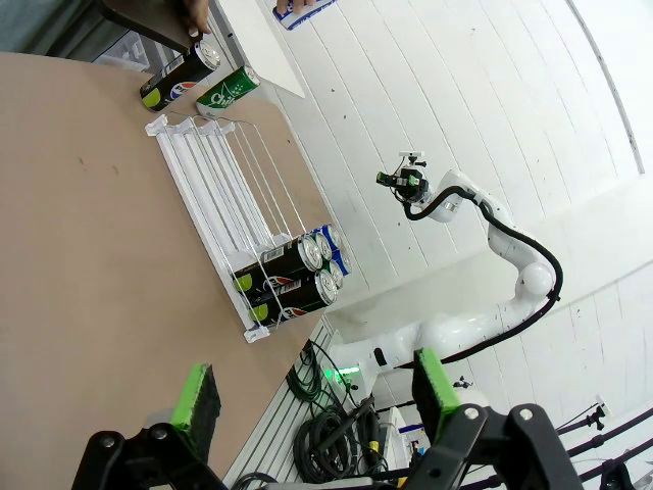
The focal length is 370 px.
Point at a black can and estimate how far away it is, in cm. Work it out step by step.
Pixel: (311, 293)
Edge pixels: (251, 317), (335, 283)
Size in pixels = √((335 - 251)² + (317 - 283)²) = 91 px
Real size ≈ 14.0 cm
Distance from the camera = focal length × real size / size in pixels = 370 × 14.0 / 91 = 56.9 cm
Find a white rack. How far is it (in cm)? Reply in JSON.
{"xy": [232, 227], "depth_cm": 62.6}
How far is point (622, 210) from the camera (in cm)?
176.2
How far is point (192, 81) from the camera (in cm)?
50.4
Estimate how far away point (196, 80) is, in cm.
50.4
